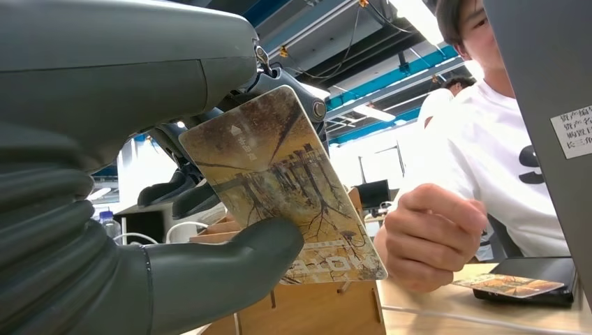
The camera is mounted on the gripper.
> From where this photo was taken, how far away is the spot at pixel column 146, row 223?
Maybe 0.996 m.
